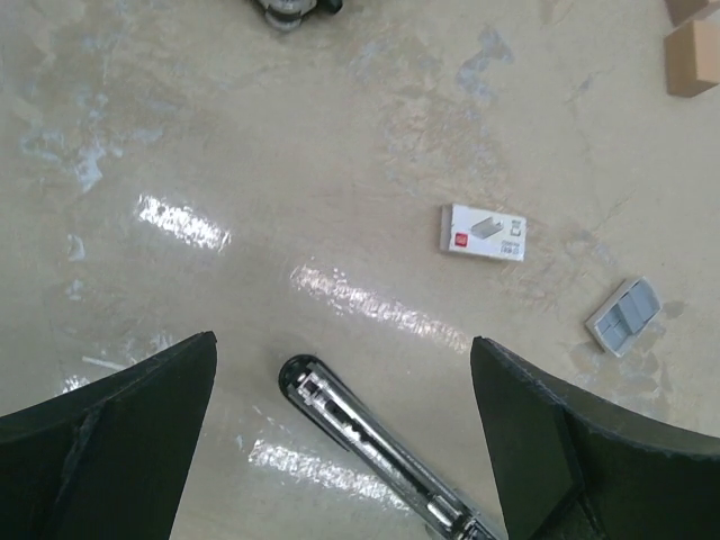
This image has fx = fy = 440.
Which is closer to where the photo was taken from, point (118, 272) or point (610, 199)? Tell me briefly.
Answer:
The nearer one is point (118, 272).
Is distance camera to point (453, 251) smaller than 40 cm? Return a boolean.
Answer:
True
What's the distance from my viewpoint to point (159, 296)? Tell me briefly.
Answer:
I'd say 24.2 cm.
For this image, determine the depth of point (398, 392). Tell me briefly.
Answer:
Estimated at 27.4 cm.
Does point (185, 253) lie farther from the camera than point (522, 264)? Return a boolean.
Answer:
False
